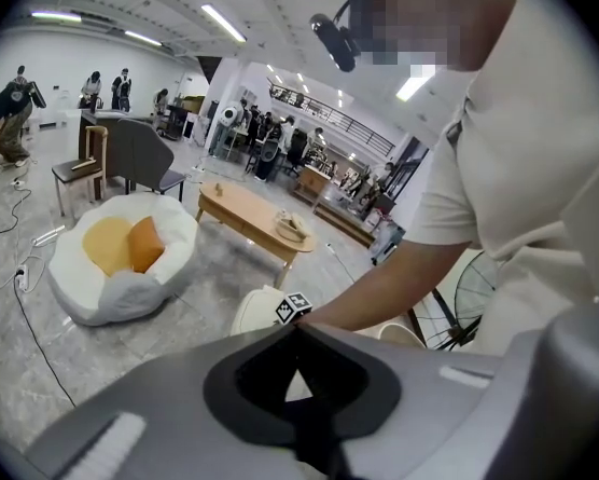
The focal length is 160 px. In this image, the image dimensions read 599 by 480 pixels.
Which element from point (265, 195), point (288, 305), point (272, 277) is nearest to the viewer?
point (288, 305)

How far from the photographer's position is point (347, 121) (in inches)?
162.87

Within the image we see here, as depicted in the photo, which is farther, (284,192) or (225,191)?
(284,192)

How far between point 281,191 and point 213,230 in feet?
7.546

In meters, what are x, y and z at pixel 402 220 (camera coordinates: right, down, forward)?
(2.498, -0.481, 3.598)

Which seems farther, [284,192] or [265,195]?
[284,192]

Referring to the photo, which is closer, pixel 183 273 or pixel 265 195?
pixel 183 273

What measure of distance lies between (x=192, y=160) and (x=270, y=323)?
3.372 meters

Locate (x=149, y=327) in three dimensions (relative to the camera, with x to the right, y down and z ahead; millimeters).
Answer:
(-769, 448, 575)

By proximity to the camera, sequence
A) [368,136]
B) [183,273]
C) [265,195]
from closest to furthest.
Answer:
[183,273], [265,195], [368,136]

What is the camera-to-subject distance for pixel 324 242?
246.7 cm

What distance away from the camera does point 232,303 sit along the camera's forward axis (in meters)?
0.973

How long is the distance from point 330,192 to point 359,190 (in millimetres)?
873

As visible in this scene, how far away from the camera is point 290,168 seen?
415.0 centimetres

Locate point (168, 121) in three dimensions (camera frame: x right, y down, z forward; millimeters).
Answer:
(-3557, -3347, 3116)

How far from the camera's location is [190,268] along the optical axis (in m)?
0.686

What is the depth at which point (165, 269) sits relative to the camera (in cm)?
57.8

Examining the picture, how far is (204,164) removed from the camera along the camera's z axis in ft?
8.794

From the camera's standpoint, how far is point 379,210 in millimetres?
3855

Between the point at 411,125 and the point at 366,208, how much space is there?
231.8cm

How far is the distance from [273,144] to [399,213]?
3.471 metres

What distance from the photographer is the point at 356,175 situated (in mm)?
4339

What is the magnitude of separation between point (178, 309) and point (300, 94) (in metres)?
6.050
